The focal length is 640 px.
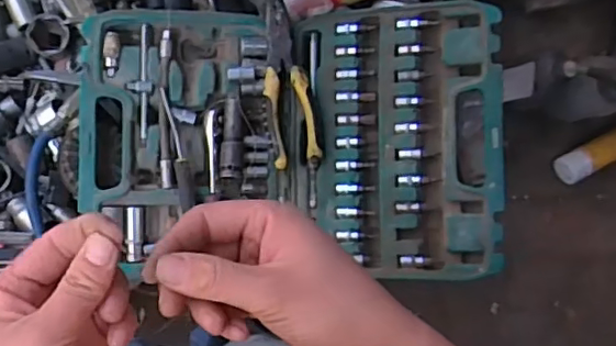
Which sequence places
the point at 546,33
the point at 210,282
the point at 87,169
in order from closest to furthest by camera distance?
1. the point at 210,282
2. the point at 87,169
3. the point at 546,33

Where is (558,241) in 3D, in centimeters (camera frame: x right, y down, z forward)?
(51.1, 14.1, 137.1)

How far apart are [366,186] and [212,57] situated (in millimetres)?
193

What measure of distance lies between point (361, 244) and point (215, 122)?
0.18m

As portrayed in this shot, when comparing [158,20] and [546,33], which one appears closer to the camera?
[158,20]

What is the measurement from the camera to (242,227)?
0.33 m

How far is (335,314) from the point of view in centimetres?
30.7

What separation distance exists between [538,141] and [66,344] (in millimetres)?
1180

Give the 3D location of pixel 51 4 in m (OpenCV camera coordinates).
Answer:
(-0.258, -0.169, 0.626)

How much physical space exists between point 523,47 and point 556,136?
0.639 ft

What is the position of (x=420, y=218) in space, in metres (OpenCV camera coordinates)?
(0.099, 0.041, 0.588)

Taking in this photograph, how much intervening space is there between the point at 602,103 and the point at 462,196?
71.9 cm

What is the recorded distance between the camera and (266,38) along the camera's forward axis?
2.000 feet

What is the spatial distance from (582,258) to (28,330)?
1.30 m

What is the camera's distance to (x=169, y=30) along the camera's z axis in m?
0.60

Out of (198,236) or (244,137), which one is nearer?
(198,236)

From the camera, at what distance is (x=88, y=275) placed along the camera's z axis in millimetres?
295

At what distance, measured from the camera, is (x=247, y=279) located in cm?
31.0

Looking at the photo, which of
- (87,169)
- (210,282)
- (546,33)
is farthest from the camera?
(546,33)

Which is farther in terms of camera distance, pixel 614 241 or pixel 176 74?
pixel 614 241

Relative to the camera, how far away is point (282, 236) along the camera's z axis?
32.5 cm

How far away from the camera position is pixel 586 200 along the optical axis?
1.39 metres

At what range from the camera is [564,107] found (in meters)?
1.22
